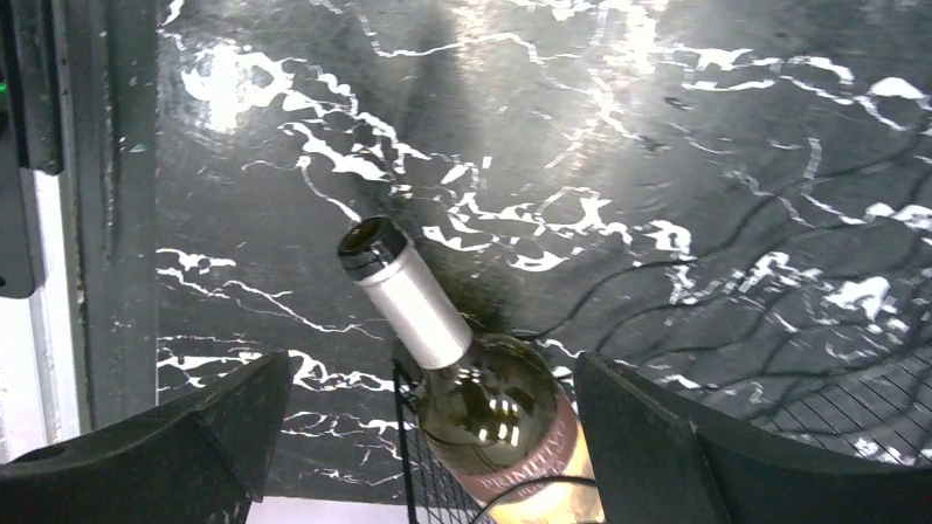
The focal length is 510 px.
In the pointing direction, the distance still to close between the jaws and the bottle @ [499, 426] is 20 millimetres.
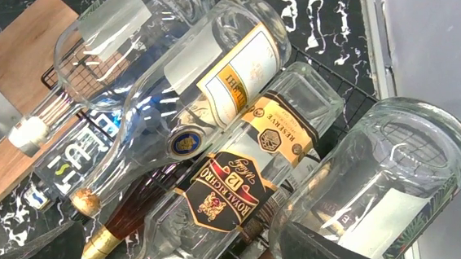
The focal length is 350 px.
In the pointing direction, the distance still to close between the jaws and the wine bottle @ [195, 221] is 76 millimetres.
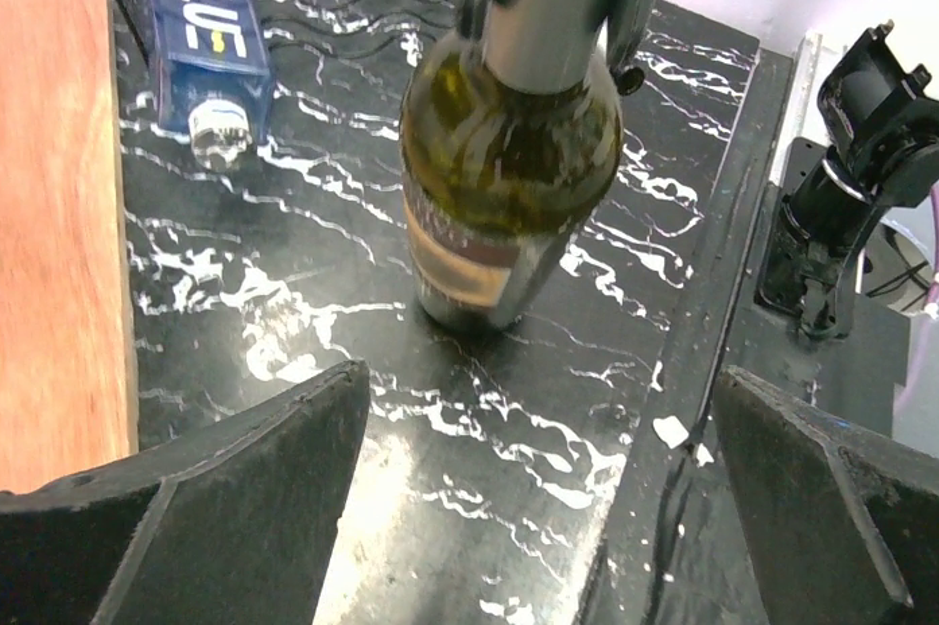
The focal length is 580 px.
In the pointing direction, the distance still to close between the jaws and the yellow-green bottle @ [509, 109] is 74 millimetres.
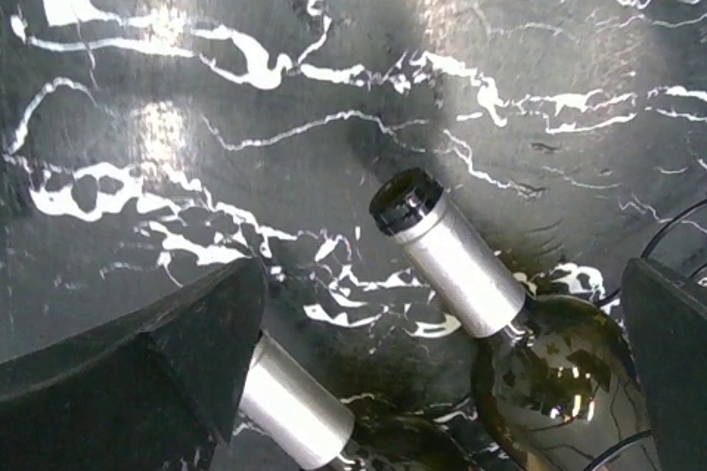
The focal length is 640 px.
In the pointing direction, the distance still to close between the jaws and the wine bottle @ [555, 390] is 19 millimetres.
